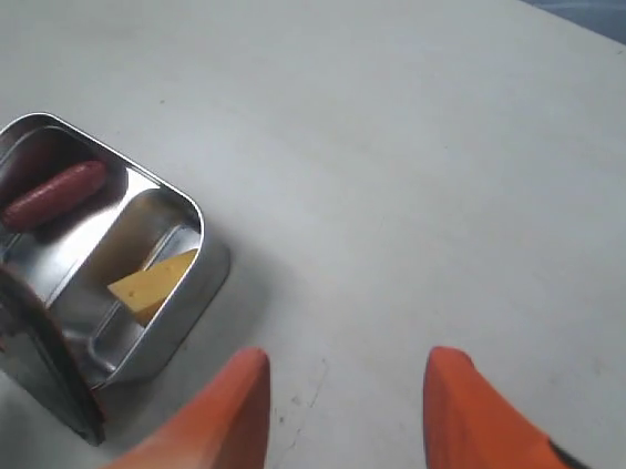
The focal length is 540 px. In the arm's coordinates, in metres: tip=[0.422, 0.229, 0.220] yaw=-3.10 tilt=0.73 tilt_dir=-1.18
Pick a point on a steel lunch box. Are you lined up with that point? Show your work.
Steel lunch box: at (205, 267)
Where the gripper would land, going straight down: (458, 416)
Offset right in the picture ≈ -0.169 m
Offset up in the picture ≈ 0.098 m
Picture right, in the arm's axes = (cos(yaw), sin(yaw)) = (cos(-3.10), sin(-3.10)) = (-0.999, -0.042)
Picture up, in the arm's axes = (-sin(yaw), cos(yaw)) = (0.042, -0.999)
Move = offset right * picture right + offset up * picture up = -0.169 * (-0.999, -0.042) + 0.098 * (0.042, -0.999) = (0.173, -0.091) m
Goal = tip + move = (0.422, 0.229) + (0.173, -0.091) = (0.595, 0.138) m
Length of the move = sqrt(0.173^2 + (-0.091)^2) = 0.195 m
Lined up (within 0.02 m)? 0.195 >= 0.02, so no
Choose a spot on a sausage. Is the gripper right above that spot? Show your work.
Sausage: at (54, 194)
Where the gripper would land, going straight down: (458, 416)
Offset right in the picture ≈ -0.311 m
Offset up in the picture ≈ 0.168 m
Picture right, in the arm's axes = (cos(yaw), sin(yaw)) = (cos(-3.10), sin(-3.10)) = (-0.999, -0.042)
Picture up, in the arm's axes = (-sin(yaw), cos(yaw)) = (0.042, -0.999)
Move = offset right * picture right + offset up * picture up = -0.311 * (-0.999, -0.042) + 0.168 * (0.042, -0.999) = (0.318, -0.155) m
Goal = tip + move = (0.422, 0.229) + (0.318, -0.155) = (0.740, 0.074) m
Length of the move = sqrt(0.318^2 + (-0.155)^2) = 0.354 m
Lined up (within 0.02 m)? 0.354 >= 0.02, so no
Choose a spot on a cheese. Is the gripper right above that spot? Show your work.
Cheese: at (154, 287)
Where the gripper would land, going straight down: (458, 416)
Offset right in the picture ≈ -0.200 m
Offset up in the picture ≈ 0.082 m
Picture right, in the arm's axes = (cos(yaw), sin(yaw)) = (cos(-3.10), sin(-3.10)) = (-0.999, -0.042)
Picture up, in the arm's axes = (-sin(yaw), cos(yaw)) = (0.042, -0.999)
Move = offset right * picture right + offset up * picture up = -0.200 * (-0.999, -0.042) + 0.082 * (0.042, -0.999) = (0.203, -0.074) m
Goal = tip + move = (0.422, 0.229) + (0.203, -0.074) = (0.625, 0.155) m
Length of the move = sqrt(0.203^2 + (-0.074)^2) = 0.216 m
Lined up (within 0.02 m)? 0.216 >= 0.02, so no
